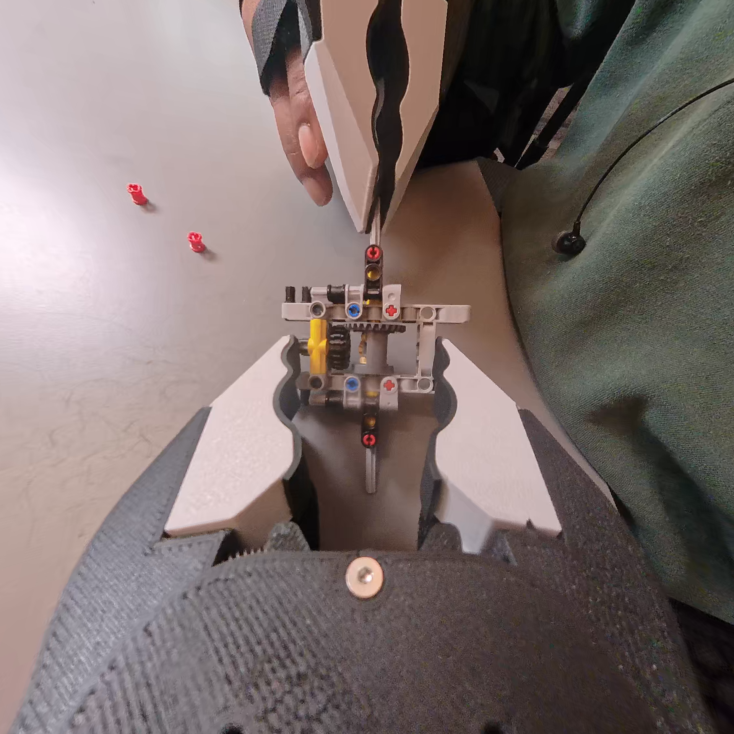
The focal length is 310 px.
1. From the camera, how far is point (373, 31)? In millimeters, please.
approximately 137 mm
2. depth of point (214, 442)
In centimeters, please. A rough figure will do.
approximately 8 cm
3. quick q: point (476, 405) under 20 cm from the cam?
yes
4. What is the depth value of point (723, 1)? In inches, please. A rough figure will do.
approximately 6 in
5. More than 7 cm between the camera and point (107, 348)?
yes
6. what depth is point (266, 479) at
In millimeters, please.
approximately 70 mm
